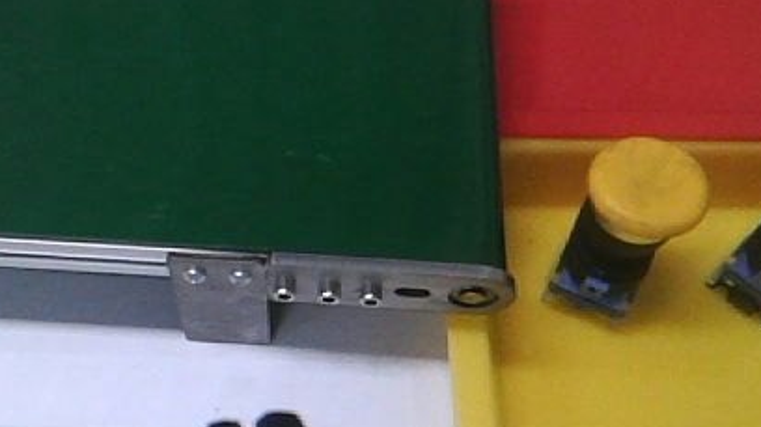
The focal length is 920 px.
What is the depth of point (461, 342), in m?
0.325
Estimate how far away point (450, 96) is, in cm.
32.8
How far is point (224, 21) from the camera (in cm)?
34.6
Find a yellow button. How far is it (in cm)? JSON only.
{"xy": [648, 187], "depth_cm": 30.0}
